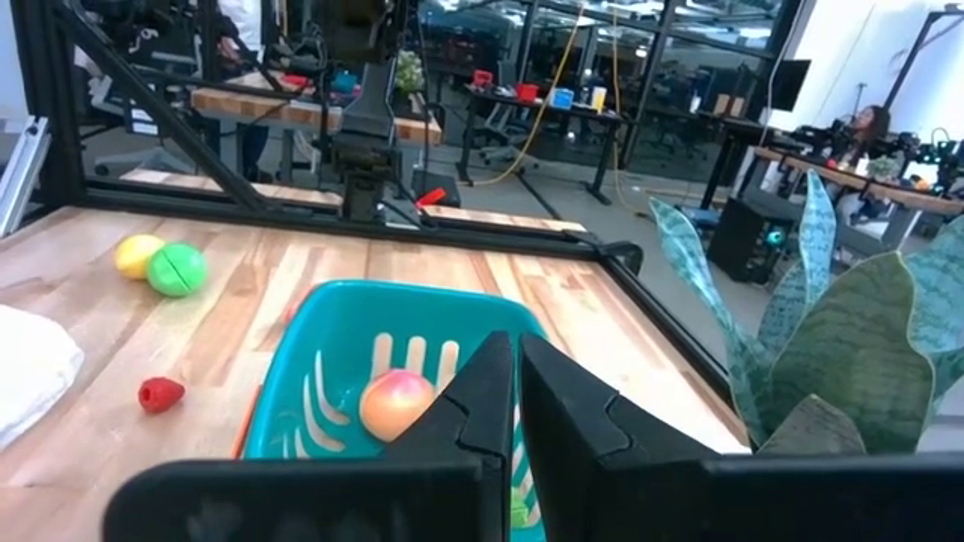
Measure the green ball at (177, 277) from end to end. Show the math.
Physical size ≈ 6.1 cm
Edges: (177, 244), (177, 297)
Size in the image = 297 - 244 = 53 px
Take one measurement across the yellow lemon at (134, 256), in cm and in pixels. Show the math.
Physical size ≈ 5.3 cm
Edges: (123, 275), (147, 235)
Size in the image = √((147 - 123)² + (275 - 235)²) = 47 px
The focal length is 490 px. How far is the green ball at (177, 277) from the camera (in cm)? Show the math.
Distance from the camera = focal length × physical size / size in the image = 490 × 6.1 / 53 = 56.4 cm
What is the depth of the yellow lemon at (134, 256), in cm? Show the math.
Distance from the camera = focal length × physical size / size in the image = 490 × 5.3 / 47 = 55.3 cm
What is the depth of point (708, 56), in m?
4.197
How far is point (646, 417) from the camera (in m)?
0.068
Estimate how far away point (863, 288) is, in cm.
20.0
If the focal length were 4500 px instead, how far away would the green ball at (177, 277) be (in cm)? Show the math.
Distance from the camera = focal length × physical size / size in the image = 4500 × 6.1 / 53 = 517.9 cm
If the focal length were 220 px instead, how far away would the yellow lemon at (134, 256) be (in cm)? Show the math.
Distance from the camera = focal length × physical size / size in the image = 220 × 5.3 / 47 = 24.8 cm
